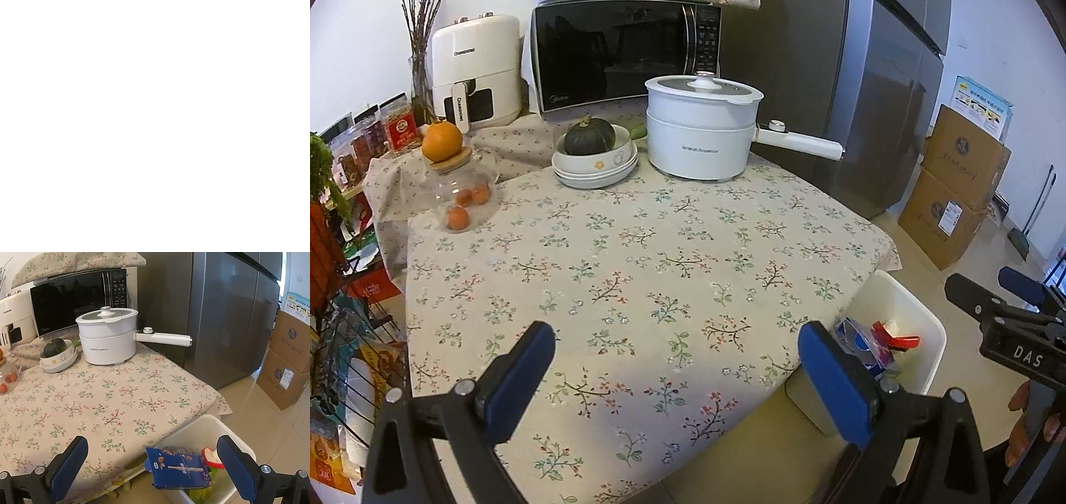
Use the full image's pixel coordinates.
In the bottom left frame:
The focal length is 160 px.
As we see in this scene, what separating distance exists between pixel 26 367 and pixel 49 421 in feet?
1.545

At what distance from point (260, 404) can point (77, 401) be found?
1031 mm

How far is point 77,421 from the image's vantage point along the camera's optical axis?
0.344 m

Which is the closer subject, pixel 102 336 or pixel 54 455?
pixel 54 455

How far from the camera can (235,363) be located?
2.818 feet

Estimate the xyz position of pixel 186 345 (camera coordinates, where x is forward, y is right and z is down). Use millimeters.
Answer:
(547, 115, -118)

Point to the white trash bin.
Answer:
(237, 441)

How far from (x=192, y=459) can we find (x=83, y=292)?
2.454 ft

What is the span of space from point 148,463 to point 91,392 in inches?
11.10

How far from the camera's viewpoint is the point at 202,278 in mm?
463

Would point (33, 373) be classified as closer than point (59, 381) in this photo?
No

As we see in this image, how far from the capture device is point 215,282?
0.481m

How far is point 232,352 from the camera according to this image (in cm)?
78.1

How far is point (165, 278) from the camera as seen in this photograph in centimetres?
64.4

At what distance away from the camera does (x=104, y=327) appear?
0.459m

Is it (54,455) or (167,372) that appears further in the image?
(167,372)

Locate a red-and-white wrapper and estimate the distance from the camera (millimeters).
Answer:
(211, 458), 340 millimeters

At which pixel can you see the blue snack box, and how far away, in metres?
(178, 468), 0.277 metres

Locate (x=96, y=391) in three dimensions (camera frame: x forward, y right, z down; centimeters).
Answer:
(44.0, -17.4, 3.9)

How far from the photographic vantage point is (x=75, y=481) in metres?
0.221
